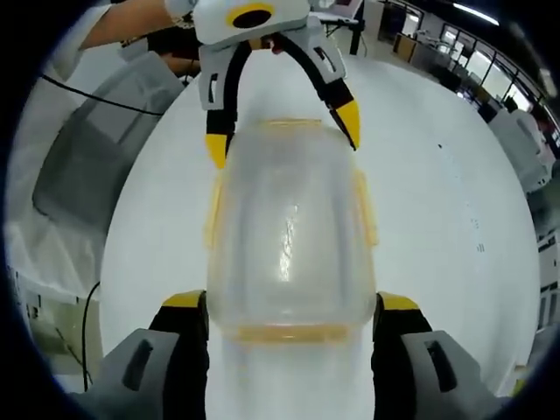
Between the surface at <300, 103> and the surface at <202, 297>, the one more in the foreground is the surface at <202, 297>.
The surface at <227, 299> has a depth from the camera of ten centimetres.
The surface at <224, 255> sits eleven centimetres from the camera.
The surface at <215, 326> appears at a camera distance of fifteen centimetres.
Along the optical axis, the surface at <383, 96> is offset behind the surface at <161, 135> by five centimetres.
